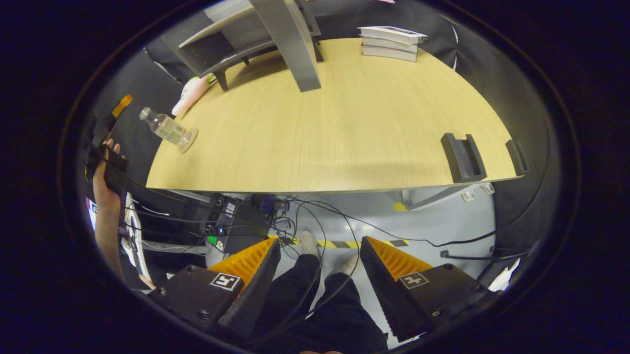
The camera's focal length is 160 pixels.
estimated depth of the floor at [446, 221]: 0.729 meters
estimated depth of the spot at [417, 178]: 0.171 meters
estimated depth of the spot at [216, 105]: 0.372 meters
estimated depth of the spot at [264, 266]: 0.094 meters
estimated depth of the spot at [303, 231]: 1.001 meters
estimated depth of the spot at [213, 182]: 0.251 meters
